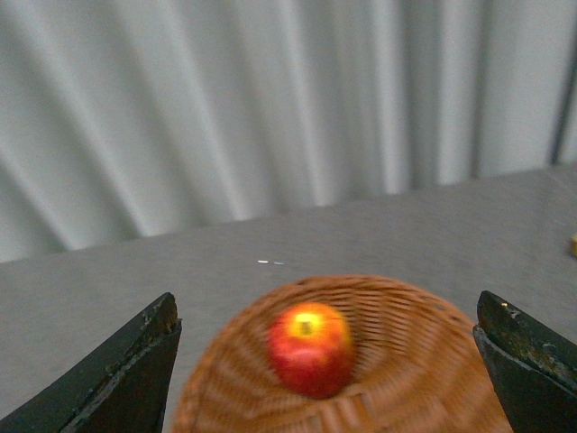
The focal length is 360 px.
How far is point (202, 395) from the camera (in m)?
0.277
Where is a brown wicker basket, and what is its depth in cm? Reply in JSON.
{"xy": [421, 381], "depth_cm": 29.1}
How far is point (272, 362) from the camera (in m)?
0.279
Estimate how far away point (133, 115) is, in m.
0.504
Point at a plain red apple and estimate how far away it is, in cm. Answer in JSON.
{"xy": [311, 347], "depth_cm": 26.7}
